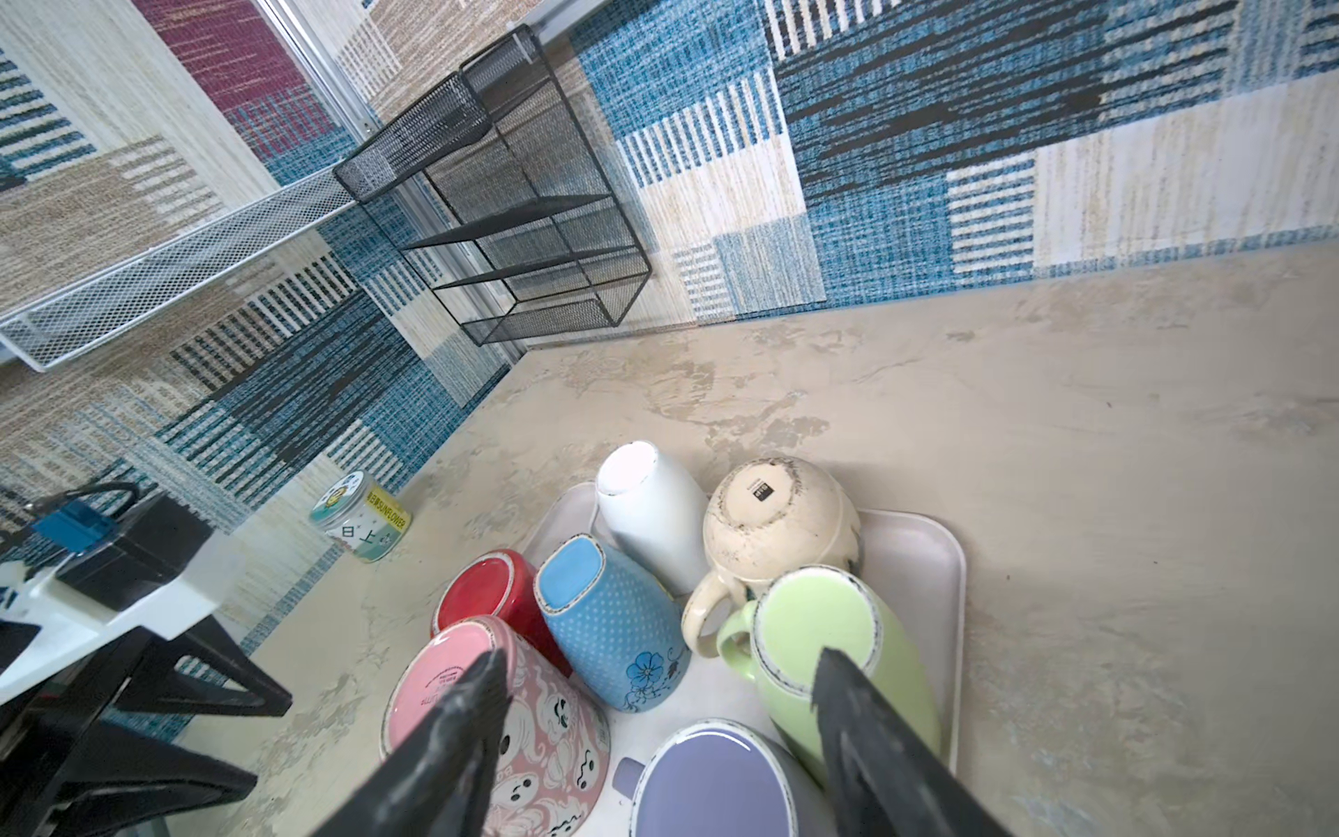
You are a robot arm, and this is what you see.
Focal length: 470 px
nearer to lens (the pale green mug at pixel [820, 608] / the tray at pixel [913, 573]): pale green mug
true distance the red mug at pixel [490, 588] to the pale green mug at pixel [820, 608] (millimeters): 249
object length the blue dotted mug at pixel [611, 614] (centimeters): 12.0
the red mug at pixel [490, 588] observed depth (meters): 0.356
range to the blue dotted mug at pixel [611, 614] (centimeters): 29.1
